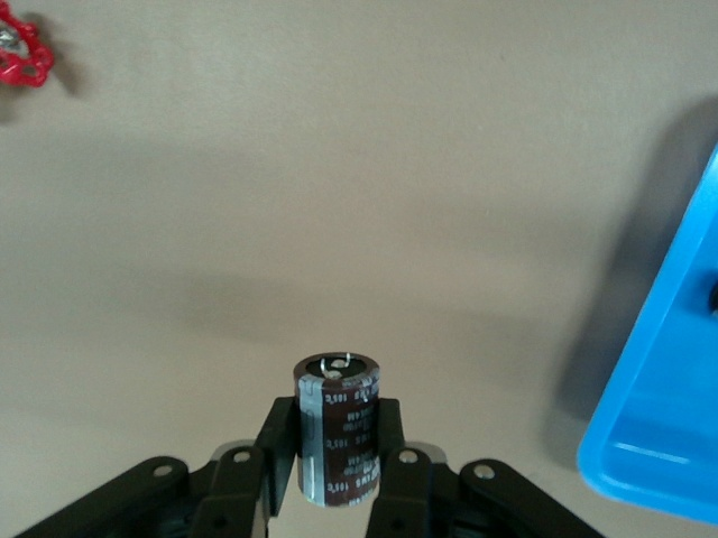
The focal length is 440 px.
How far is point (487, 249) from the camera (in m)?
0.281
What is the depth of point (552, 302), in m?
0.287
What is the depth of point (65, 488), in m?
0.375
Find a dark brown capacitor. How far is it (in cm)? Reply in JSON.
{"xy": [337, 430], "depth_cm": 14.3}
